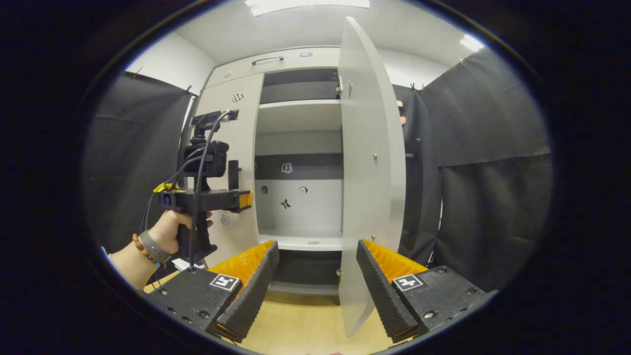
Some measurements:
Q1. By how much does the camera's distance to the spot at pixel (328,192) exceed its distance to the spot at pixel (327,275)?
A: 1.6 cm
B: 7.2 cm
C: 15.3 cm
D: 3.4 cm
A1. C

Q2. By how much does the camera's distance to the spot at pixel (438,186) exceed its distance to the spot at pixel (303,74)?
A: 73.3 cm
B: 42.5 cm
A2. B

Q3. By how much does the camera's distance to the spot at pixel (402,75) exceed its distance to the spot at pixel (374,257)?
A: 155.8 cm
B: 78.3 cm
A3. B

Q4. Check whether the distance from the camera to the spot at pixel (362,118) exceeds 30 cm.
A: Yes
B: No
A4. B

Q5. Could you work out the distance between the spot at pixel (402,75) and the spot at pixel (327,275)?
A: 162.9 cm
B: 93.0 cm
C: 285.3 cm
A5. A

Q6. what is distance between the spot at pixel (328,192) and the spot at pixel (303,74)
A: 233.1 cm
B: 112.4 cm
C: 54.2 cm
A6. C

